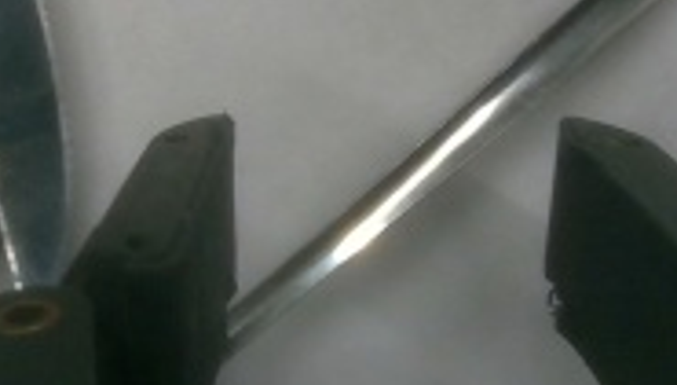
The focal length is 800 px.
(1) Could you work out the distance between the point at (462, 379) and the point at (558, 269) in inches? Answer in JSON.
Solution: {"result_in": 1.4}
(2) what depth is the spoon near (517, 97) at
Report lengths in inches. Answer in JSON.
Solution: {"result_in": 5.1}
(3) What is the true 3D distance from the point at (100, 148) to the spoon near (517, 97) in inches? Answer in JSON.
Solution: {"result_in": 2.7}
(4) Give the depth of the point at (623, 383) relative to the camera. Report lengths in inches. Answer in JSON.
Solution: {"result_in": 3.2}
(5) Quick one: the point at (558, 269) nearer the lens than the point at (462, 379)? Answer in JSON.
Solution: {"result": true}
